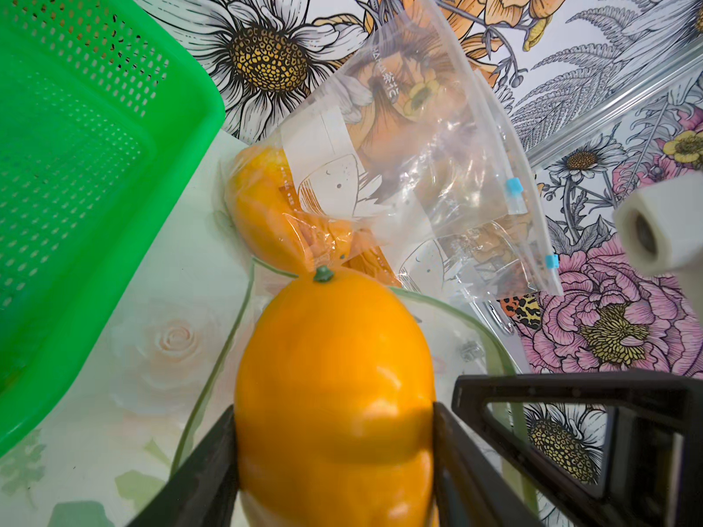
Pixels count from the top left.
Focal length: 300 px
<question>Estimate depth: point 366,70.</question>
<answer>32.6 centimeters</answer>
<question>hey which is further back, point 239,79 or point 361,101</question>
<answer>Point 239,79</answer>
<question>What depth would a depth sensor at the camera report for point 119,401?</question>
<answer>21.4 centimeters</answer>
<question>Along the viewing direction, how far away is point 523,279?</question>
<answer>37.1 centimeters</answer>
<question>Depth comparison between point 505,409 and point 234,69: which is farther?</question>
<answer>Point 234,69</answer>
